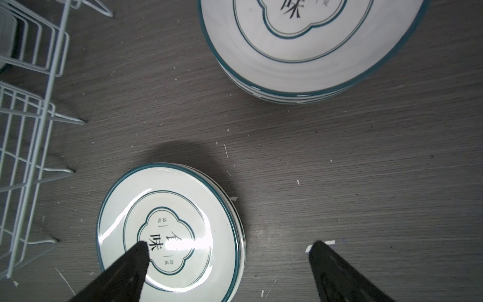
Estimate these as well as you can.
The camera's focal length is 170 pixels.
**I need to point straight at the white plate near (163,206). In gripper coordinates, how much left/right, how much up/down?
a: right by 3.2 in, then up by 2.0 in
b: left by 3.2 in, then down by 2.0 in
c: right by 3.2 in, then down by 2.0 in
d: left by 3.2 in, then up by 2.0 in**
b

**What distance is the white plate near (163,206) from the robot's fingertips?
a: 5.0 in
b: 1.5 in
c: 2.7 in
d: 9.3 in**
a

